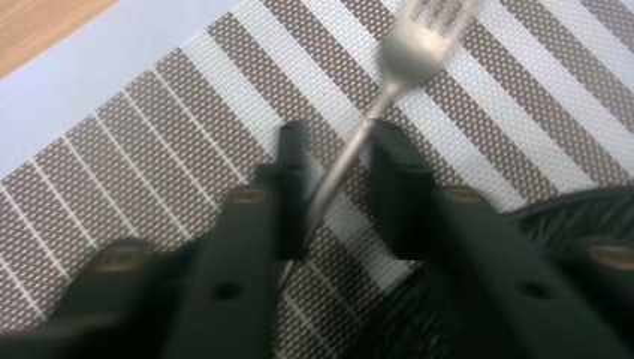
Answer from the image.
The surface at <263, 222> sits 6.8 cm from the camera.
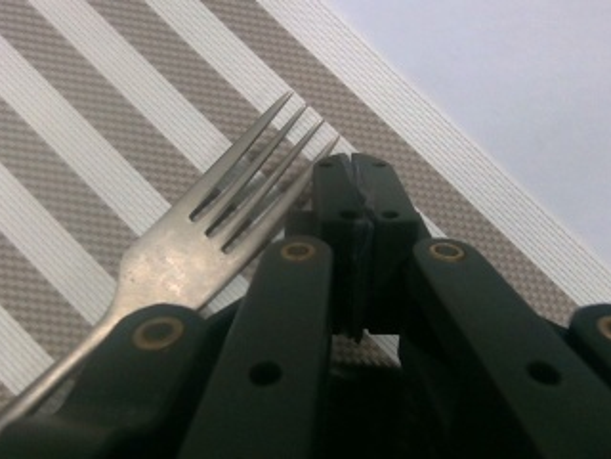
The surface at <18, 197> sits 10.7 cm from the camera.
